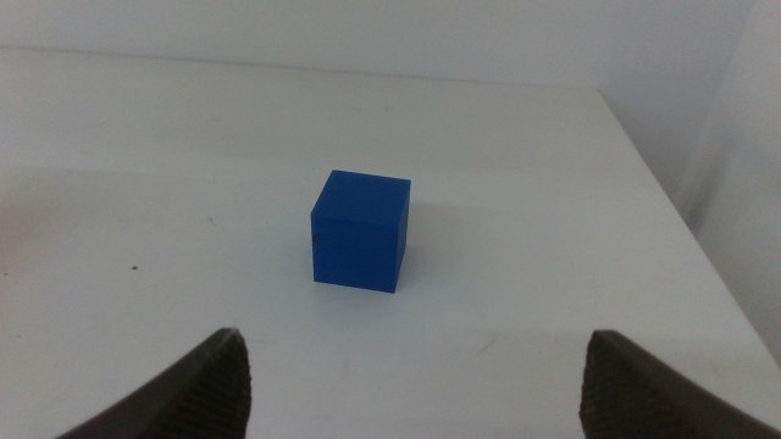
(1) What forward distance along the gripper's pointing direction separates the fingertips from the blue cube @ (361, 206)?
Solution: 19.2 cm
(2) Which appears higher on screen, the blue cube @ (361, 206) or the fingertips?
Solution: The blue cube @ (361, 206)
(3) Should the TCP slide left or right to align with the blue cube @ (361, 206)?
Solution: Left
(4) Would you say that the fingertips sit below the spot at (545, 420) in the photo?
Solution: No
